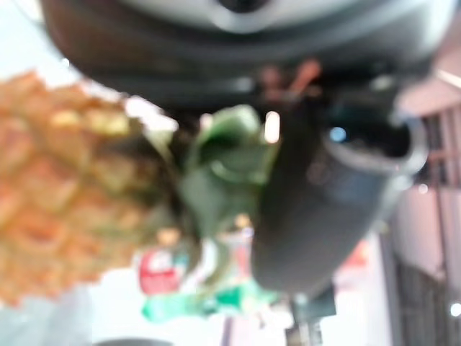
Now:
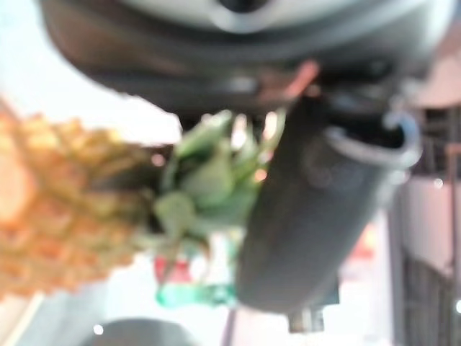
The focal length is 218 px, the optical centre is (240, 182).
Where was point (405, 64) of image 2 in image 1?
on the gripper
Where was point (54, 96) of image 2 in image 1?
hidden
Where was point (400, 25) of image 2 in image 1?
on the gripper
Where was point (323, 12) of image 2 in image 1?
on the gripper
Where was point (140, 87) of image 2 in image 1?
on the gripper
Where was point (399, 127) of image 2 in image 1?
on the gripper
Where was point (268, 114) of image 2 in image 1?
on the gripper
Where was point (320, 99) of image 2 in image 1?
on the gripper
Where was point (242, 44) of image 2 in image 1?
on the gripper
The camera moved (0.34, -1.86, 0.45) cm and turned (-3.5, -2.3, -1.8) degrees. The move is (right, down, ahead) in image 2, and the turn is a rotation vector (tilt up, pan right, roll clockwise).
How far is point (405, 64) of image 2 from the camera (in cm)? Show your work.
Match in image 1: it moves with the camera, so can't triangulate
Depth ~ 4.6 cm
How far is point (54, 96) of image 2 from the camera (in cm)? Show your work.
Match in image 1: hidden, so can't triangulate
Depth ~ 20.1 cm
